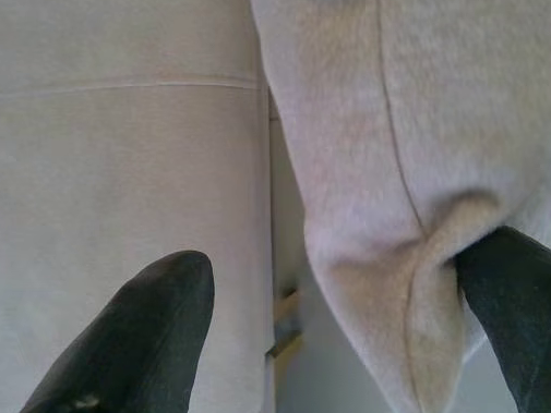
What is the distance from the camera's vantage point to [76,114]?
32.5 centimetres

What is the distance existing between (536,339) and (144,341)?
6.3 cm

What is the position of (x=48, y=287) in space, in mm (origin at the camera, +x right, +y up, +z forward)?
(-185, -66, 367)

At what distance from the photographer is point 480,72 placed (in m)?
0.080

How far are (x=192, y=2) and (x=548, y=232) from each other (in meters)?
0.257

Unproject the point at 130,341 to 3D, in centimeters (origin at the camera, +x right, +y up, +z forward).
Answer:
(-2.2, -2.0, 6.7)

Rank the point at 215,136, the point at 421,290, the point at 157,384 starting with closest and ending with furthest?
the point at 157,384 → the point at 421,290 → the point at 215,136

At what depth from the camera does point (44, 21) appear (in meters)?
0.320

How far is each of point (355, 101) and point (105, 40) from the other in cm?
26.9

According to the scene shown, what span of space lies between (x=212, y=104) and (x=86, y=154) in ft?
0.345

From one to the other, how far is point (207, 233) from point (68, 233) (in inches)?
4.57

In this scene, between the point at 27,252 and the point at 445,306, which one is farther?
the point at 27,252

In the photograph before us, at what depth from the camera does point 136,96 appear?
1.007 ft

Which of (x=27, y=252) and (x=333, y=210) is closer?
(x=333, y=210)

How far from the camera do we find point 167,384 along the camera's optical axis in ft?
0.236

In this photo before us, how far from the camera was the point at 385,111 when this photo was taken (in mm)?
87

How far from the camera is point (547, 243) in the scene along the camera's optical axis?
9.7 centimetres

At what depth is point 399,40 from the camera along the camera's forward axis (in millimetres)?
83

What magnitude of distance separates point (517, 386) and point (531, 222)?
0.112 ft

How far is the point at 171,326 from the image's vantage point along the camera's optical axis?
74 mm

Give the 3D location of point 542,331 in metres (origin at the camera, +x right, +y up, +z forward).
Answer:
(0.043, -0.020, 0.069)

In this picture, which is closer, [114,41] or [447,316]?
[447,316]

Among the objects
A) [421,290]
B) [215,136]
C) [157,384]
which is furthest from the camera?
[215,136]
